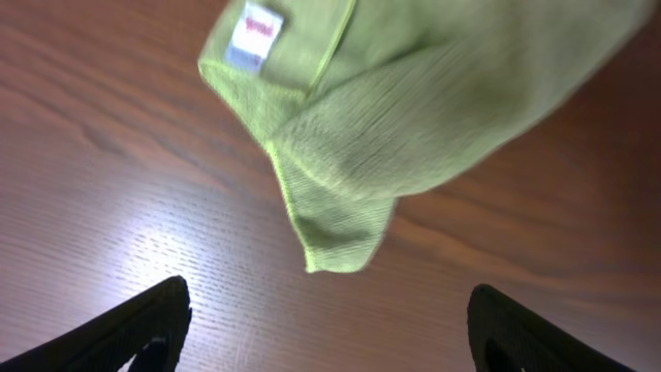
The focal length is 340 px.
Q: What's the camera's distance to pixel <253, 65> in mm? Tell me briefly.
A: Estimated at 209 mm.
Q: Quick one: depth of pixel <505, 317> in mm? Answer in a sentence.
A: It's roughly 78 mm from the lens.
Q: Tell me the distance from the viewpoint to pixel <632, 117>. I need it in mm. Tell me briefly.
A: About 228 mm.
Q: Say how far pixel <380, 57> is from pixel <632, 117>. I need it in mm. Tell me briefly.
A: Straight line: 180 mm.
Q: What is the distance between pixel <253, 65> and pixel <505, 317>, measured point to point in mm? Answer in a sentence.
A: The distance is about 189 mm.
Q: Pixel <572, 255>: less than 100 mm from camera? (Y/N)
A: N
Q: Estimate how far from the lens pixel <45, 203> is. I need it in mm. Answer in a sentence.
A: The depth is 219 mm.
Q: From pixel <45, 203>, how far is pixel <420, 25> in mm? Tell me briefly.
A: approx 270 mm
